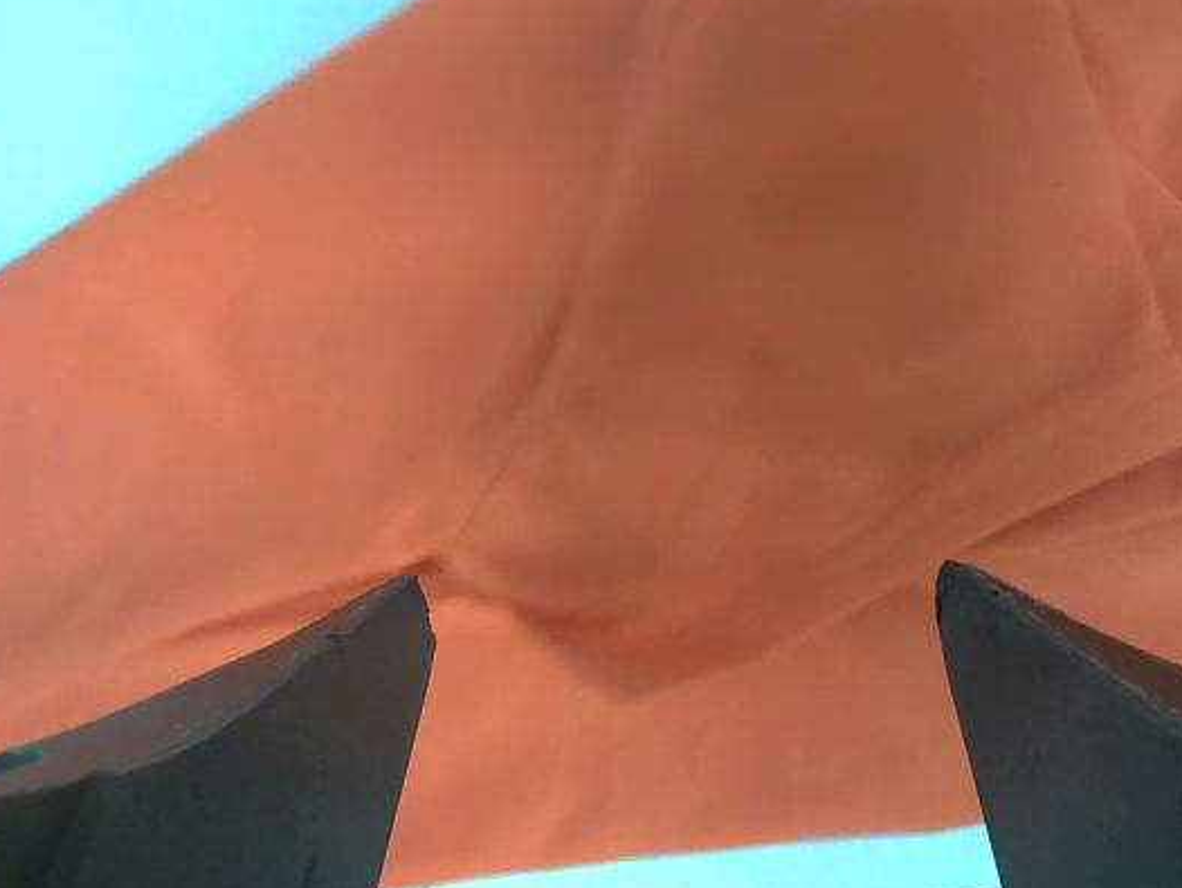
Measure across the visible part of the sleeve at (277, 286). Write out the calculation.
Physical span ≈ 12.3 cm
Opposite edges: (188, 151), (442, 536)
Span in the image = √((442 − 188)² + (536 − 151)²) = 461 px
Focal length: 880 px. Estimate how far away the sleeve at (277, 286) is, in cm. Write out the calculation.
Distance from the camera = focal length × physical span ÷ span in the image = 880 × 12.3 ÷ 461 = 23.5 cm
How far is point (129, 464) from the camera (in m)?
0.270
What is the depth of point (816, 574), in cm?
21.8
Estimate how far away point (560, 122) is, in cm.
19.9
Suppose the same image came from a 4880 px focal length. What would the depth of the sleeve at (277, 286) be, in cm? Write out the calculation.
Distance from the camera = focal length × physical span ÷ span in the image = 4880 × 12.3 ÷ 461 = 130.2 cm
